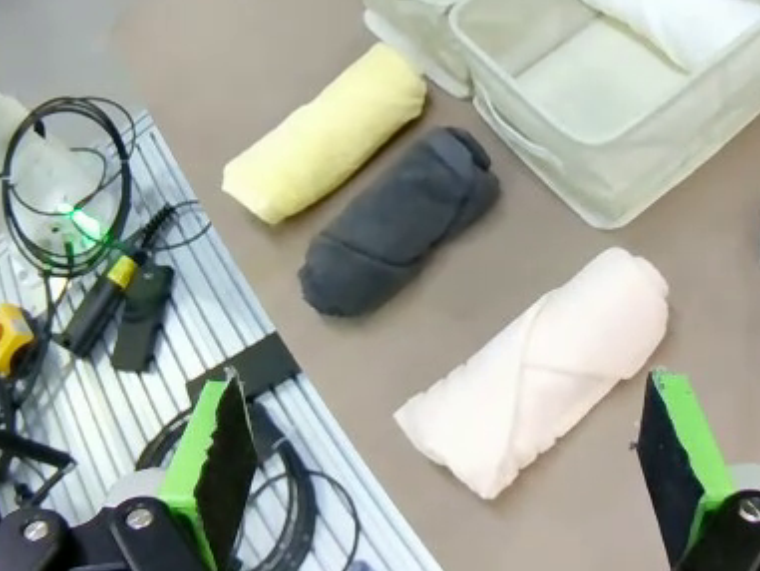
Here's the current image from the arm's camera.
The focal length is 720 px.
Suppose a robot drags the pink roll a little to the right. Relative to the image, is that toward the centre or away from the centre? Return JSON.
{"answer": "away from the centre"}
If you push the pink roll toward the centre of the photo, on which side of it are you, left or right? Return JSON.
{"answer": "right"}
